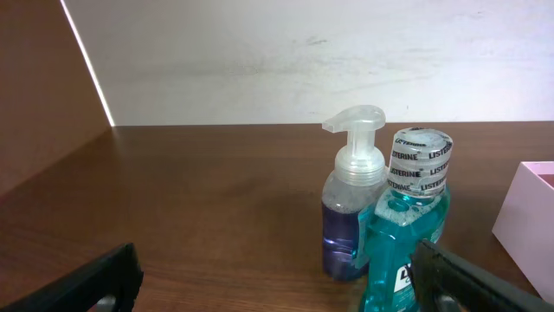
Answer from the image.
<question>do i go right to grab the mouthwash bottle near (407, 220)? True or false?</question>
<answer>True</answer>
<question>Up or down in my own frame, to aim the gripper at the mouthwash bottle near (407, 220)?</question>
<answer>Down</answer>
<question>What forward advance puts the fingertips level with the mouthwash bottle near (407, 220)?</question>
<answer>Around 59 millimeters</answer>
